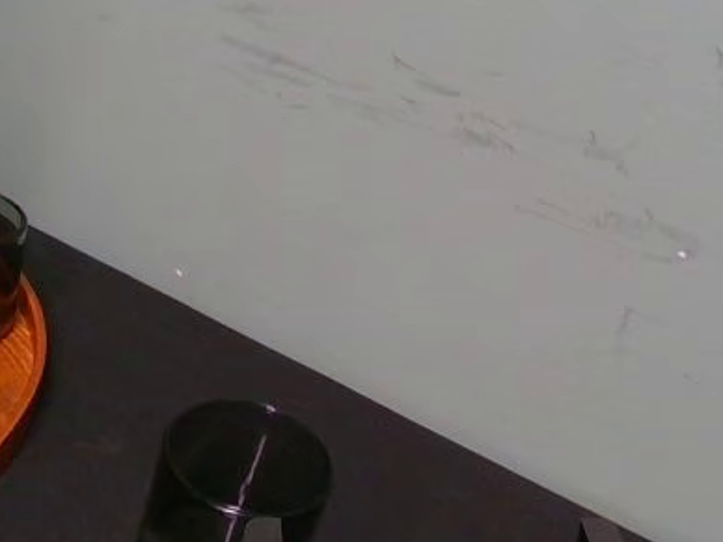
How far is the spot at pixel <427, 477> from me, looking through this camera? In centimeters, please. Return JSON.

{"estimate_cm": 39.3}

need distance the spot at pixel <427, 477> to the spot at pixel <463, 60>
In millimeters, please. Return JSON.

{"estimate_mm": 222}

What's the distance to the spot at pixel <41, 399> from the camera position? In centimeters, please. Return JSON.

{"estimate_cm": 35.3}

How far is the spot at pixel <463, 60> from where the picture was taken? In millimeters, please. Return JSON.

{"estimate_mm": 382}

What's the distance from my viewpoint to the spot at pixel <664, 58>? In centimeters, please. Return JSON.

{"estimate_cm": 34.8}

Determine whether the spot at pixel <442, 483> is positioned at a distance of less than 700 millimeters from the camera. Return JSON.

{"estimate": true}

